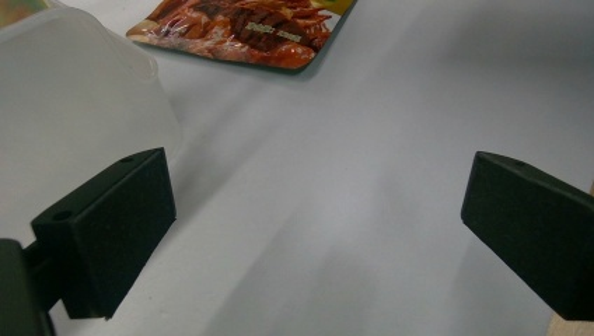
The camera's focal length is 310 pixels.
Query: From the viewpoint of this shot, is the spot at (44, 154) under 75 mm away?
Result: no
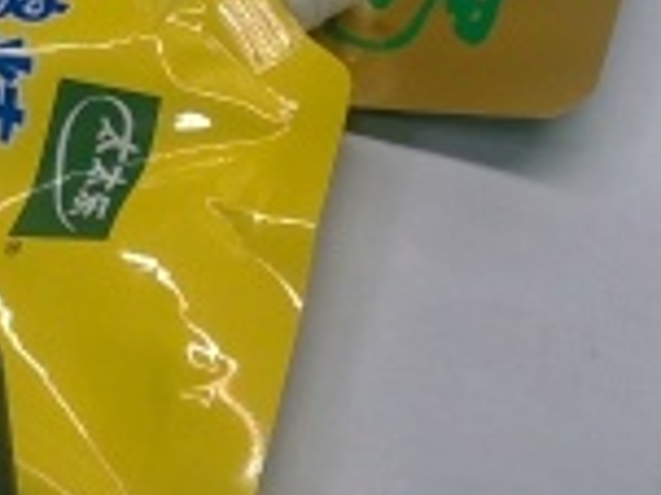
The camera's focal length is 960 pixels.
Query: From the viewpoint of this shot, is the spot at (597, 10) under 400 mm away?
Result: yes
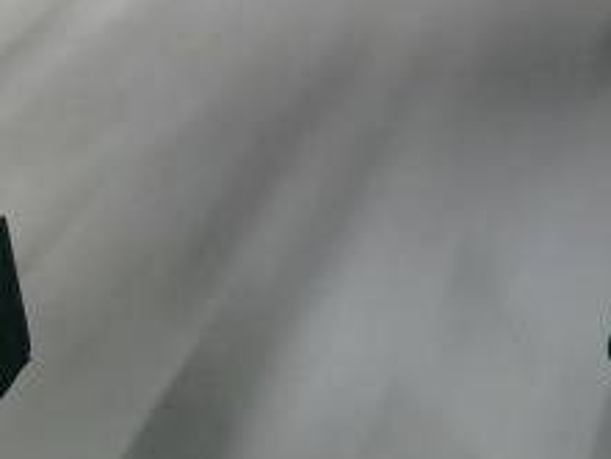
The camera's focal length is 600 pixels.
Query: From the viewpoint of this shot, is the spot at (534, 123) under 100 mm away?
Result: no
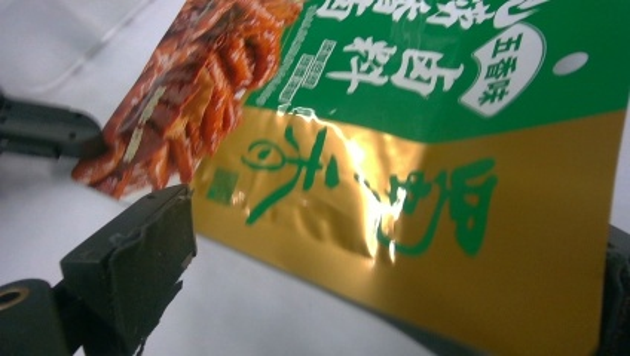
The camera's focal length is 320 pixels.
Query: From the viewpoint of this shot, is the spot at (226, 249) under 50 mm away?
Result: no
